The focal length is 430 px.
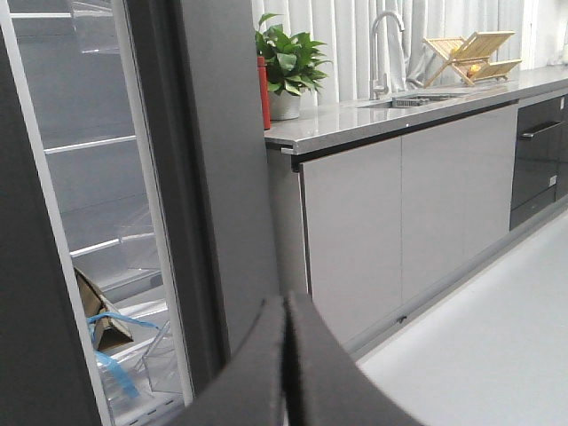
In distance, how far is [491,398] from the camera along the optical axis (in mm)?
1212

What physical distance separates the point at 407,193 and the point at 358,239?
0.346 metres

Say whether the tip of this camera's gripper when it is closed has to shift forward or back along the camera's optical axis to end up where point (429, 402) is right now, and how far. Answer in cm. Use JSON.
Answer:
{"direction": "forward", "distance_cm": 109.8}

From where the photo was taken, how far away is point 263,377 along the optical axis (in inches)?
2.96

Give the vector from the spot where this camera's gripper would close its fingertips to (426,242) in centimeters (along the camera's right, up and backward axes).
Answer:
(62.4, -14.3, -184.1)

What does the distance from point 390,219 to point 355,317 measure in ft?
1.342

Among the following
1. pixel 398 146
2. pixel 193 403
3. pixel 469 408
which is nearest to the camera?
pixel 193 403

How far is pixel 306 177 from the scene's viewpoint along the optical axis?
1.378 meters

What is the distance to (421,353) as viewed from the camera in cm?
139.8

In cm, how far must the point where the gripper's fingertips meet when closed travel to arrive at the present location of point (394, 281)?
179.0

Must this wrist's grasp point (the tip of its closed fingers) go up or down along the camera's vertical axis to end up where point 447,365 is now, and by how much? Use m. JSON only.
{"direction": "down", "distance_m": 0.463}

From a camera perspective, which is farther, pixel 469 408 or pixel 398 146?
pixel 398 146

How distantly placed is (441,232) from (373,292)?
0.537m

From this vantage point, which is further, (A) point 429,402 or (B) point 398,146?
(B) point 398,146

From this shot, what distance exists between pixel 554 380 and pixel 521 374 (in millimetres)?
86

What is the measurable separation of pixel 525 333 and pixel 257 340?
5.354ft

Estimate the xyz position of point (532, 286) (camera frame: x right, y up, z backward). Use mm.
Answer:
(958, -323, -1717)

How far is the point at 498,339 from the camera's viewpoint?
1437 millimetres

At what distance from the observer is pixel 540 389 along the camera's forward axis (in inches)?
48.48

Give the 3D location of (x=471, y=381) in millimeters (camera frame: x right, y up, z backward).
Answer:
(537, -517, -1278)

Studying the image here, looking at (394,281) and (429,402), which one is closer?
(429,402)

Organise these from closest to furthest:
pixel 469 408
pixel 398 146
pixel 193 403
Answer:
pixel 193 403, pixel 469 408, pixel 398 146

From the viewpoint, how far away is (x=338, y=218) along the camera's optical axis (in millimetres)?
1509

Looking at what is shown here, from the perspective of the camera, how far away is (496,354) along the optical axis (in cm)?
137.4

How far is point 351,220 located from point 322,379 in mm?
1501

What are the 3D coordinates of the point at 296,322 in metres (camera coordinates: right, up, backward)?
(0.002, -0.026, -0.096)

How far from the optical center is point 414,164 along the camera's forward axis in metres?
1.795
